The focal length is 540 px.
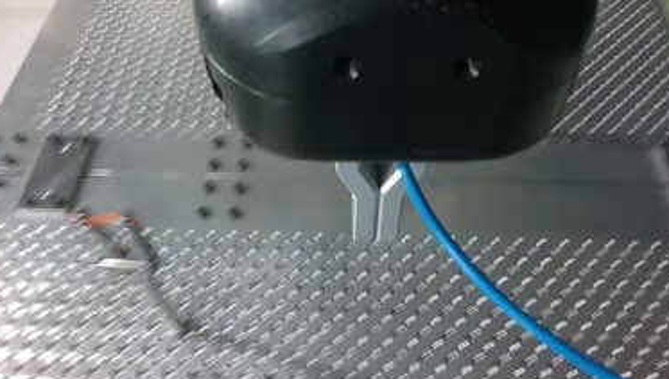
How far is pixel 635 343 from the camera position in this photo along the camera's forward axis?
1.404ft

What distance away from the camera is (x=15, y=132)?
587 millimetres

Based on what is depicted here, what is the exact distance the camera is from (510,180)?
20.86 inches

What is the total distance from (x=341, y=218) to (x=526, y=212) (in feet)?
0.563

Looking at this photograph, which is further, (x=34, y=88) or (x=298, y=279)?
(x=34, y=88)

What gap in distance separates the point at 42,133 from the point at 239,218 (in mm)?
249

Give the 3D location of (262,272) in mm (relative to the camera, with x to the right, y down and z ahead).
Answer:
(-63, 73, 477)

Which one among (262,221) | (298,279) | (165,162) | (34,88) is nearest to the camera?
(298,279)

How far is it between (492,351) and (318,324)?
140 millimetres

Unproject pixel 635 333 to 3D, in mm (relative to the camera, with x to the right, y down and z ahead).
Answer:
(240, 115, 434)

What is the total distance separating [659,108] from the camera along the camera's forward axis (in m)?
0.583

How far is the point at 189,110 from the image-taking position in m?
0.601

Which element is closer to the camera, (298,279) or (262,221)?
(298,279)

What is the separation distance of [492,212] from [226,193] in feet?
0.832

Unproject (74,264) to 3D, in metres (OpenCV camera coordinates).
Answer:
(-0.232, 0.067, 0.487)

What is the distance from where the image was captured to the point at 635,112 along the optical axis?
58.1 centimetres

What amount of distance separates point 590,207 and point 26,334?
19.97 inches

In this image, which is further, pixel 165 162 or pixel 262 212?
pixel 165 162

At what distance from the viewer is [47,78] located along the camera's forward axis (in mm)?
638

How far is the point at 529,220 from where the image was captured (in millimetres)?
502

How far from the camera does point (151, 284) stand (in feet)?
1.271

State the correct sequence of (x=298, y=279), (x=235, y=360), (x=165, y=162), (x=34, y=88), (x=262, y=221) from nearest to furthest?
(x=235, y=360)
(x=298, y=279)
(x=262, y=221)
(x=165, y=162)
(x=34, y=88)
